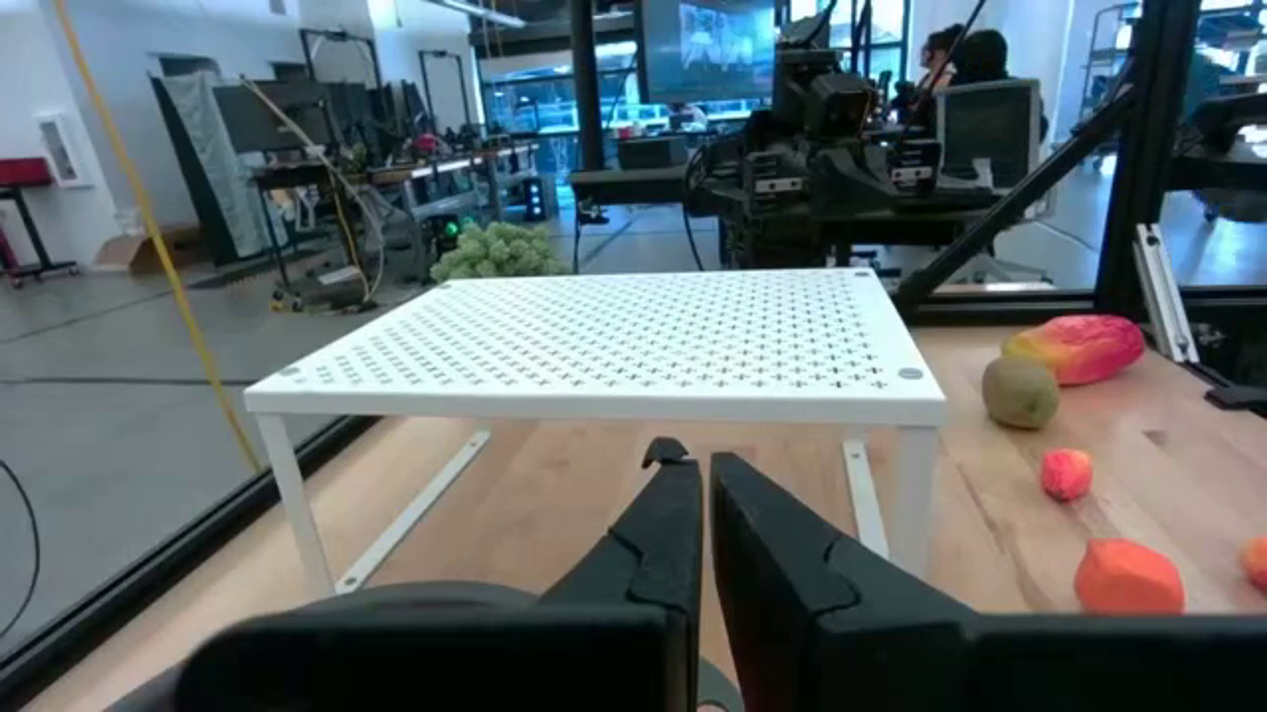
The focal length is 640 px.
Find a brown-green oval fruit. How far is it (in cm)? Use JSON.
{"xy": [1018, 384], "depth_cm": 47.5}
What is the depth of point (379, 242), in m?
4.517
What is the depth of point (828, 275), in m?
0.427
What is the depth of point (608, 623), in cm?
3.6
